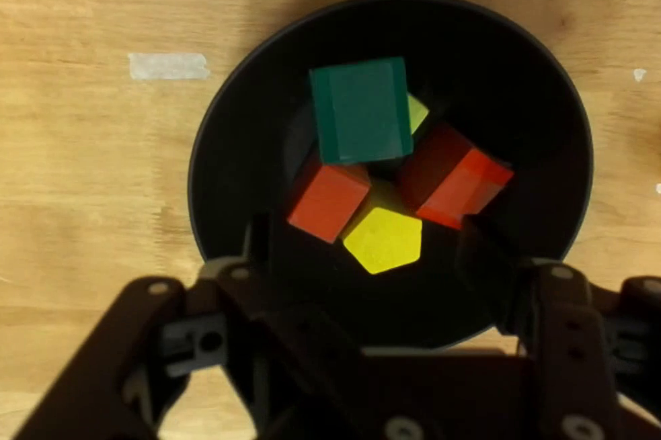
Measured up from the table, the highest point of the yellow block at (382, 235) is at 46 mm.
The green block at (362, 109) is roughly 39 mm across.
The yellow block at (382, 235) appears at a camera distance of 243 mm.
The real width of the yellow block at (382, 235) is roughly 35 mm.
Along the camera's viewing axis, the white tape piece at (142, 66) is 255 mm out.
